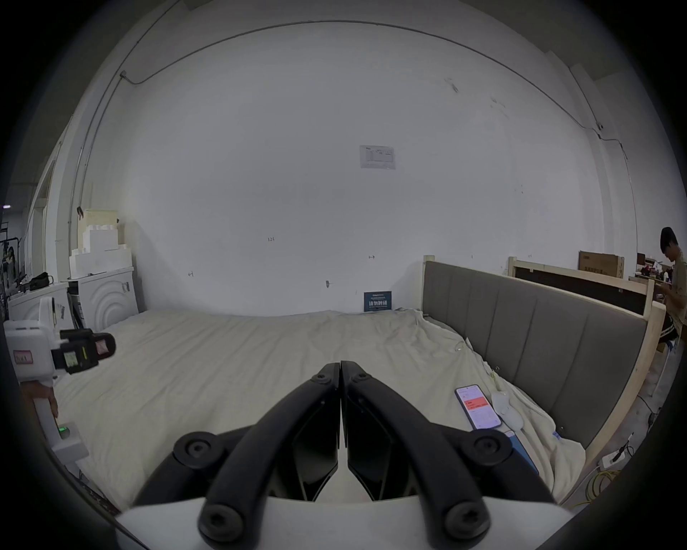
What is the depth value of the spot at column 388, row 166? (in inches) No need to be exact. approx. 45 in
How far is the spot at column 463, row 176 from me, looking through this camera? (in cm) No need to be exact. approx. 116 cm
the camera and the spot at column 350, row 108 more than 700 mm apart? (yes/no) yes
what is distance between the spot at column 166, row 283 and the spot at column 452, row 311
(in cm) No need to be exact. approx. 187 cm
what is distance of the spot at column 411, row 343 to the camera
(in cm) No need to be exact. approx. 76 cm
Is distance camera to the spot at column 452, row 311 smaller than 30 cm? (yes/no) no
